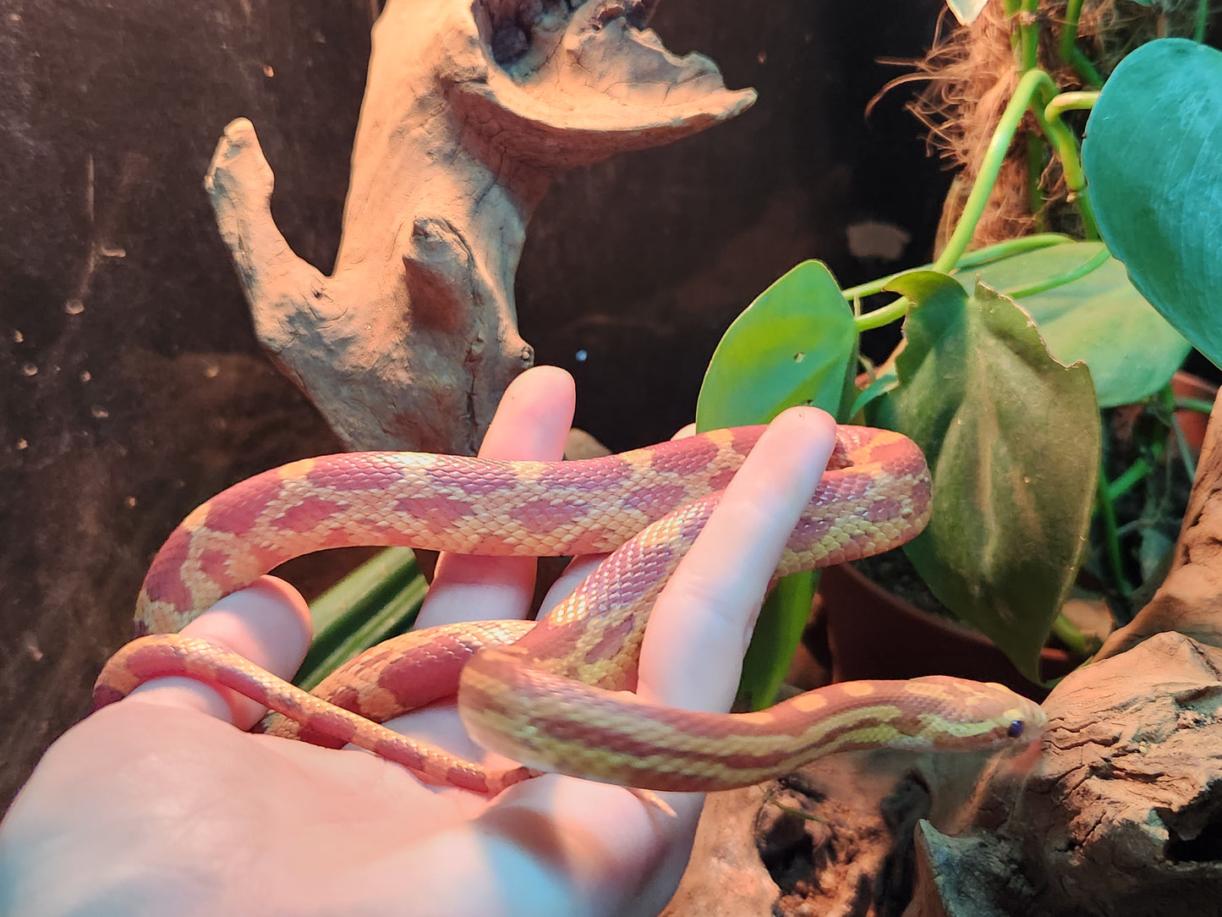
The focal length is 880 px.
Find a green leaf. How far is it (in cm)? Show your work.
Position in the image: (761, 389)
Edges: (758, 708), (794, 268)
Size in the image = sqrt((794 - 758)^2 + (708 - 268)^2) = 441 px
Real size ≈ 10.5 cm
Depth = focal length * real size / size in the image = 880 * 10.5 / 441 = 21.0 cm
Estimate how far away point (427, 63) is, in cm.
23.7
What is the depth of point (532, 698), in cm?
13.9
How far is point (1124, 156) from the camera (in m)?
0.16
